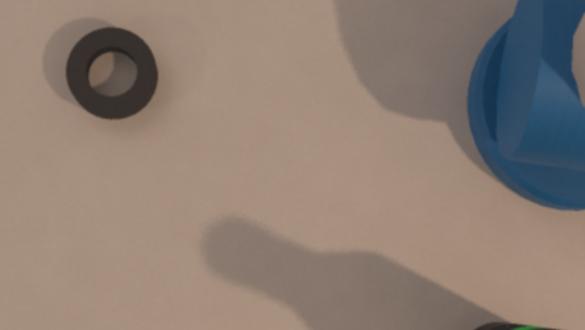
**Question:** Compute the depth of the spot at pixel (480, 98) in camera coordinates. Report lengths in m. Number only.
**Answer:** 0.811

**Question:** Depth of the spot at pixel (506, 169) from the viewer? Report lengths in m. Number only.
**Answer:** 0.809

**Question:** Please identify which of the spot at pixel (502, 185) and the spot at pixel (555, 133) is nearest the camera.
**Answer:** spot at pixel (555, 133)

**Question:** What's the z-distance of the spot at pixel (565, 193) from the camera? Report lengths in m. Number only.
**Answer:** 0.808

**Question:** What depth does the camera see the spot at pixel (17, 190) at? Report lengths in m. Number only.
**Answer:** 0.821

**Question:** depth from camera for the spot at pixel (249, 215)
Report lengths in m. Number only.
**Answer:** 0.829

